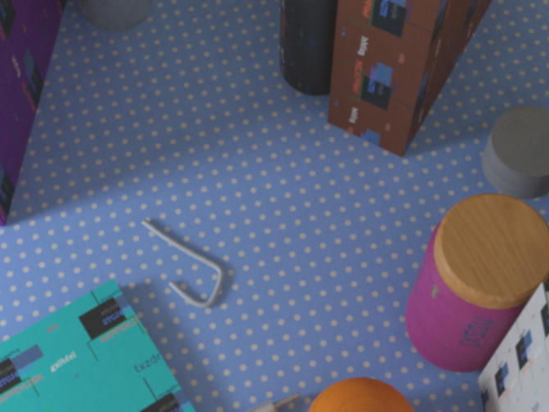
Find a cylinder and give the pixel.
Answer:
[527, 152]

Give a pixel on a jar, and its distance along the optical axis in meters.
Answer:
(477, 279), 0.497 meters

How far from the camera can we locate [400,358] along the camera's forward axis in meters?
0.61

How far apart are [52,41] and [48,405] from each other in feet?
0.88

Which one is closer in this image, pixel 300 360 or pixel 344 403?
pixel 344 403

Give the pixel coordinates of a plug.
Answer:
(275, 405)

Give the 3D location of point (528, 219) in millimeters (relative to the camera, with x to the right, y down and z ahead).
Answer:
(132, 7, 511)

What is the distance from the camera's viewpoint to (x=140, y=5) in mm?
698

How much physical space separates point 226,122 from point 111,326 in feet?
0.55

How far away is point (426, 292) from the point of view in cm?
53.8

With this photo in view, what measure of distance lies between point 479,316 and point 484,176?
0.17 metres

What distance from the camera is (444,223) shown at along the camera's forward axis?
1.676ft

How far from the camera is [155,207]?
0.65 m

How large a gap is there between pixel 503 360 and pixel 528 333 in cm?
5.6

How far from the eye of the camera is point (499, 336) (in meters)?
0.54

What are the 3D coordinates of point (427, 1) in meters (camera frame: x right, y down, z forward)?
(0.081, -0.108, 0.520)

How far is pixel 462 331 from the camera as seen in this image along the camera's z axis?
535 millimetres

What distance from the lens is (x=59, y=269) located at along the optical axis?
635 mm
